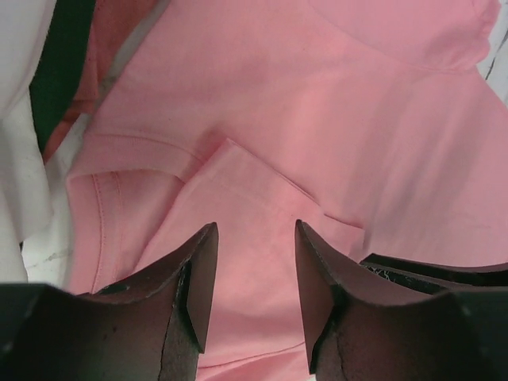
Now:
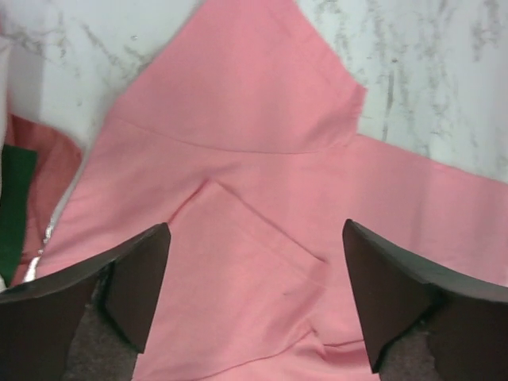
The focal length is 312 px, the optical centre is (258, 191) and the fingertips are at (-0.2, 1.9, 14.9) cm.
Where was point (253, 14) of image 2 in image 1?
out of view
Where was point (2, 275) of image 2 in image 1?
[39, 129]
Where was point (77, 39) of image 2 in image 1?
out of view
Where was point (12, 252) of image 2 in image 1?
[60, 94]
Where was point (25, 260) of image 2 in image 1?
[71, 116]
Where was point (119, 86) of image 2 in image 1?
out of view
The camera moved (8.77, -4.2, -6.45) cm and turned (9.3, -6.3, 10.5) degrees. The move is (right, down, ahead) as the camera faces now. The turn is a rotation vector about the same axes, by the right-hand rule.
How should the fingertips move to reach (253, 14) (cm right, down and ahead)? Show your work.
Match in image 1: out of view, so can't triangulate
Depth ≈ 26.4 cm
Right of the camera = (x − centre x) × depth ÷ focal length = (253 − 258) × 26.4 ÷ 312 = -0.4 cm
Down from the camera = (y − centre y) × depth ÷ focal length = (14 − 191) × 26.4 ÷ 312 = -15.0 cm
Offset = (right, down, depth) − fingertips = (-0.4, -15.0, 26.4) − (-0.2, 1.9, 14.9) = (-0.2, -16.9, 11.5) cm
Would closing now pinch that exact spot? no
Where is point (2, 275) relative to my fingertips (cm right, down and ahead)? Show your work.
Match in image 1: (39, 129)
Lens distortion: small
Without the rotation = (39, 129) rotated by (-9.3, 6.3, -10.5) degrees = (86, 217)
Disparity in x = 86 − 2 = 84 px
Pixels from centre = 86 − 258 = -172 px
Depth = (focal length × move right − pixels from centre × move ahead) ÷ disparity = (312 × 8.77 − (-172) × (-6.45)) ÷ 84 = (2736.24 − 1109.4) ÷ 84 = 1626.84 ÷ 84 = 19.4 cm
Right of the camera ≈ -16.1 cm
Down from the camera ≈ 5.3 cm
Offset = (right, down, depth) − fingertips = (-16.1, 5.3, 19.4) − (-0.2, 1.9, 14.9) = (-15.9, 3.4, 4.5) cm
Would closing now pinch that exact spot? no
